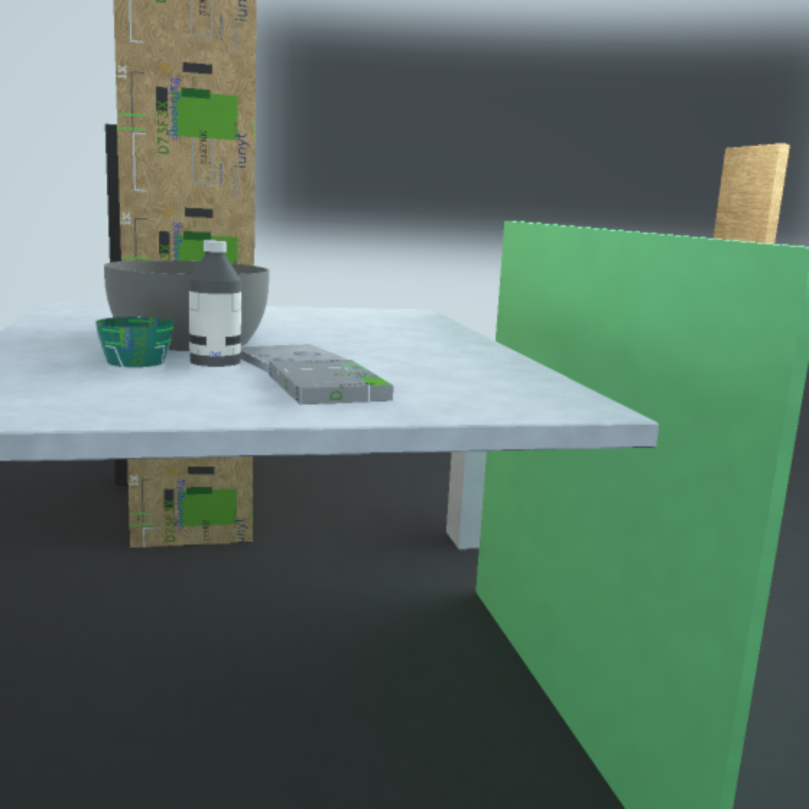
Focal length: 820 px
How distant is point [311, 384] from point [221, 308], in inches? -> 9.1
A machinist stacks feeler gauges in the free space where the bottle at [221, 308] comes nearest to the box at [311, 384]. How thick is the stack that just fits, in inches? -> 3.2
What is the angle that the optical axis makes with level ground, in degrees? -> 14
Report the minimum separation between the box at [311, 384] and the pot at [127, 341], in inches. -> 5.8
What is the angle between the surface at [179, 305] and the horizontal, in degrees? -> 82
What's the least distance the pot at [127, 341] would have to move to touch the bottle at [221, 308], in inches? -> 0.8
